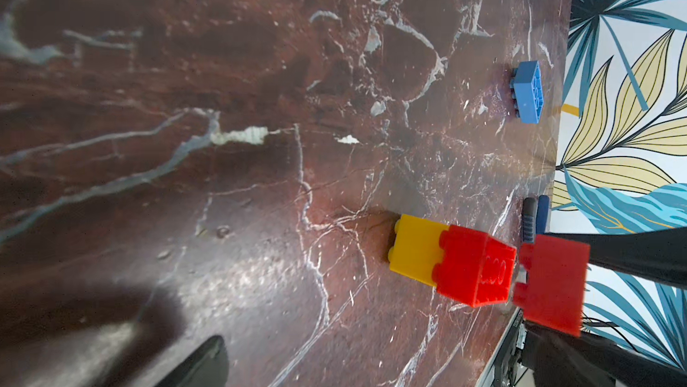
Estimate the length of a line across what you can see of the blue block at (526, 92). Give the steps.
Actual span ≈ 7.0 cm
Opposite edges: (523, 62), (531, 123)
Span in pixels = √((531 - 523)² + (123 - 62)²) = 62 px
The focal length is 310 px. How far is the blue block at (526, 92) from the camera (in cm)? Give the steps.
Distance = focal length × actual span / span in pixels = 310 × 7.0 / 62 = 35.0 cm
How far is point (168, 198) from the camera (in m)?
0.094
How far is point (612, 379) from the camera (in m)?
0.118
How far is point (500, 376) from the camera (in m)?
0.428
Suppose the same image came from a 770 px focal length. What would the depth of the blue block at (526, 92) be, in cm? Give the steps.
Distance = focal length × actual span / span in pixels = 770 × 7.0 / 62 = 86.9 cm
